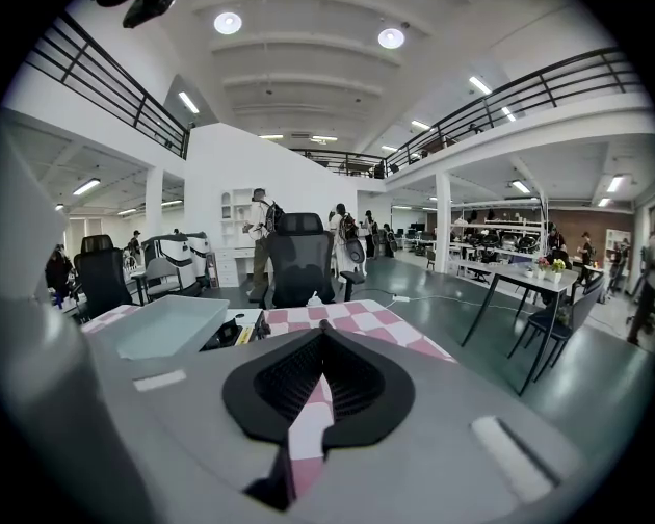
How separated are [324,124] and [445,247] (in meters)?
7.144

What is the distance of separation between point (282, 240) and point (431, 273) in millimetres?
3799

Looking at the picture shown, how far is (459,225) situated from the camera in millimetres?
2793

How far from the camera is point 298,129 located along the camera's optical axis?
19.743 feet

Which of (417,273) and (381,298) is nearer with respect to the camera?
(381,298)

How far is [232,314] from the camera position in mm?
356

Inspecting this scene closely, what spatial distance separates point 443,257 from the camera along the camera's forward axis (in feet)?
10.544

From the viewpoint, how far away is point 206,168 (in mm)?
2702

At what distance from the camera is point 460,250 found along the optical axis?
329.9 cm

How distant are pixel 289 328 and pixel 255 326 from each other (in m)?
0.147

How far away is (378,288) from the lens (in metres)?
2.753

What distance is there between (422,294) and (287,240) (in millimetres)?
2375

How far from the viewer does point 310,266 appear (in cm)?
123.7

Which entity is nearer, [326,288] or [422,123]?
[326,288]

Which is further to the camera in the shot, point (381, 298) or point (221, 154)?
point (221, 154)

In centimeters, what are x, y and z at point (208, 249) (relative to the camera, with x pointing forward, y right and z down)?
(293.1, -258.5, -26.5)

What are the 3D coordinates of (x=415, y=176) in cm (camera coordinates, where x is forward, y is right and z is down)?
(372.1, 245.8, -237.0)
